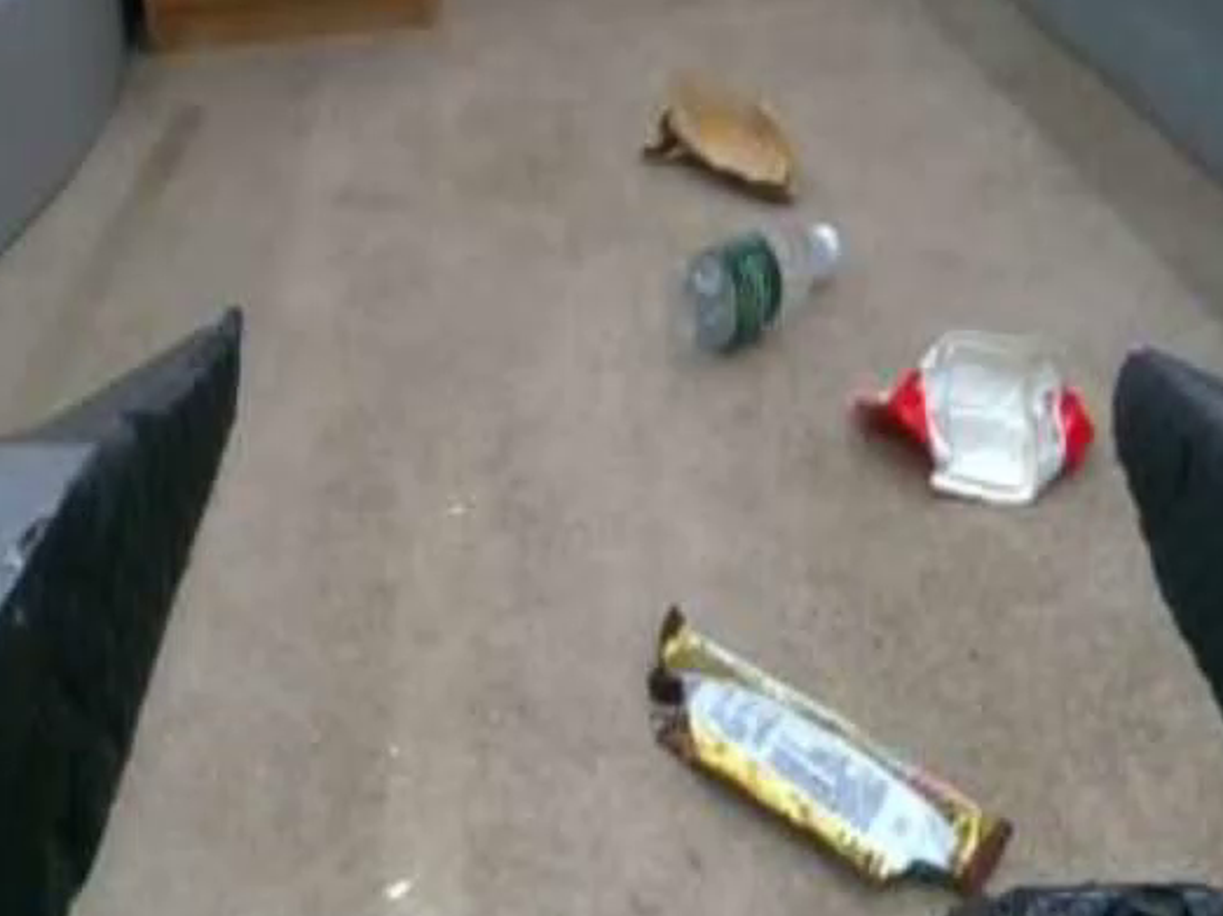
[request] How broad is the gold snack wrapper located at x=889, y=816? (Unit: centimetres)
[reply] Maybe 6 centimeters.
